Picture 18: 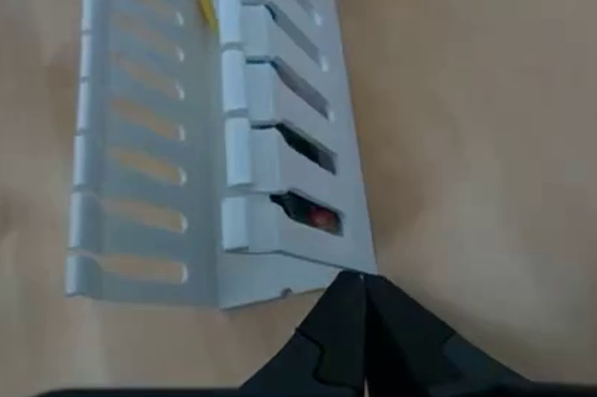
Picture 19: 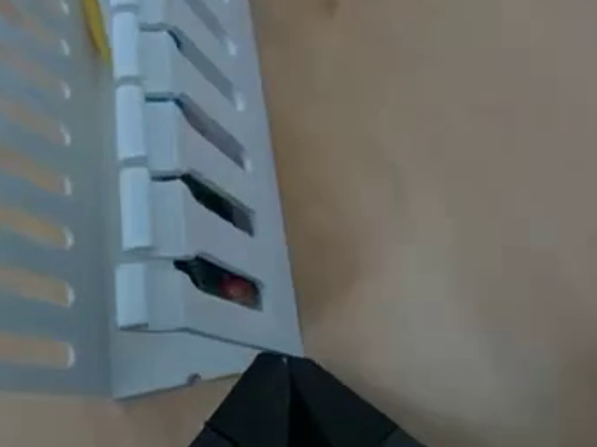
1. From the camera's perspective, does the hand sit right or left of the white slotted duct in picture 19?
right
